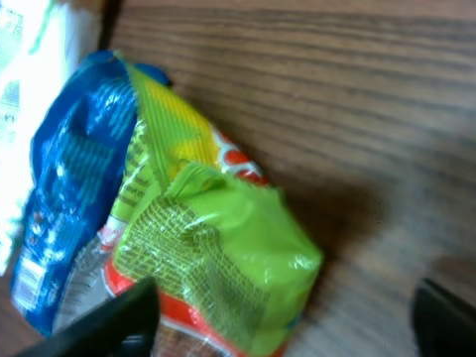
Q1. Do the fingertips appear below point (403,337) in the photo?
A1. no

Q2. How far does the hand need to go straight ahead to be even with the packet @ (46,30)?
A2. 130 millimeters

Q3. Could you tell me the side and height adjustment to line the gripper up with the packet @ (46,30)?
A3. 139 millimeters left / 72 millimeters up

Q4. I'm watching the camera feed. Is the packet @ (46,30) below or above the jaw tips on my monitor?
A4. above

